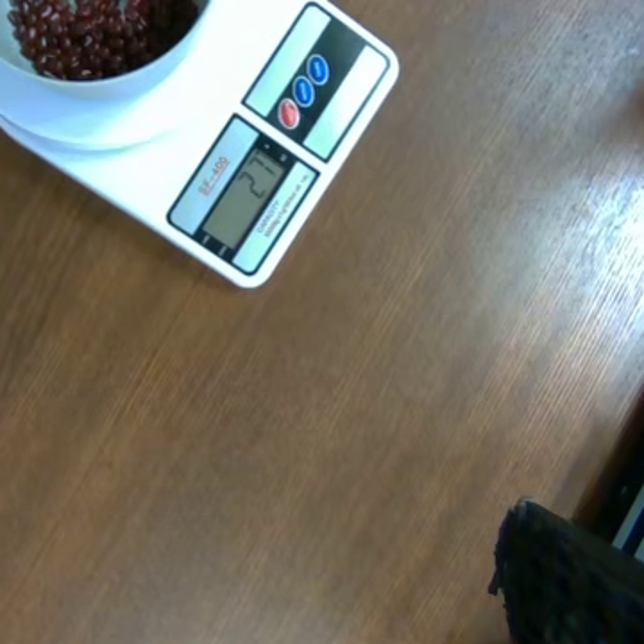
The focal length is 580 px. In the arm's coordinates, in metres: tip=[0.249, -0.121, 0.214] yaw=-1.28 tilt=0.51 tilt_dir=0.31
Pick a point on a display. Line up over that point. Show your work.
Display: at (254, 185)
Spot straight below the gripper: (239, 407)
Offset right in the image ≈ 0.007 m
Offset up in the image ≈ 0.119 m
Image right, in the arm's axes = (cos(yaw), sin(yaw)) = (cos(-1.28), sin(-1.28)) = (0.287, -0.958)
Image up, in the arm's axes = (-sin(yaw), cos(yaw)) = (0.958, 0.287)
Move = offset right × image right + offset up × image up = 0.007 × (0.287, -0.958) + 0.119 × (0.958, 0.287) = (0.116, 0.027) m
New position = tip + move = (0.249, -0.121) + (0.116, 0.027) = (0.365, -0.094) m
Distance to move = √(0.116² + 0.027²) = 0.119 m
Lined up before the move (within 0.02 m)? 0.119 ≥ 0.02, so no
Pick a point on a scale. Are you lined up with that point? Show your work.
Scale: at (213, 151)
Spot straight below the gripper: (239, 407)
Offset right in the image ≈ -0.014 m
Offset up in the image ≈ 0.136 m
Image right, in the arm's axes = (cos(yaw), sin(yaw)) = (cos(-1.28), sin(-1.28)) = (0.287, -0.958)
Image up, in the arm's axes = (-sin(yaw), cos(yaw)) = (0.958, 0.287)
Move = offset right × image right + offset up × image up = -0.014 × (0.287, -0.958) + 0.136 × (0.958, 0.287) = (0.126, 0.052) m
New position = tip + move = (0.249, -0.121) + (0.126, 0.052) = (0.375, -0.069) m
Distance to move = √(0.126² + 0.052²) = 0.136 m
Lined up (within 0.02 m)? 0.136 ≥ 0.02, so no
